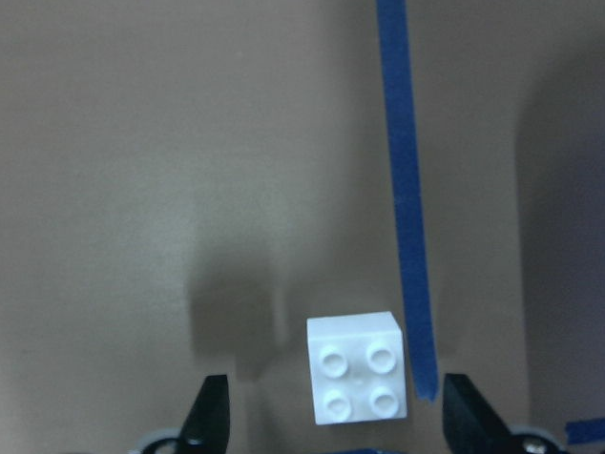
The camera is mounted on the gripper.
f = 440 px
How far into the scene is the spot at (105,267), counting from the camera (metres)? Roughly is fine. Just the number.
0.17
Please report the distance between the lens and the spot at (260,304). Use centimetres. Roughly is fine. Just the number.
17
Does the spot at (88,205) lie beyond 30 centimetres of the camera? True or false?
false
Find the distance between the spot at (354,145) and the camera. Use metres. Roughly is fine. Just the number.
0.16
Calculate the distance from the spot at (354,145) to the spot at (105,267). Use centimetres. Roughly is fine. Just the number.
11
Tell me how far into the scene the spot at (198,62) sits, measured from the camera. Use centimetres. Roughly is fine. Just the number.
16
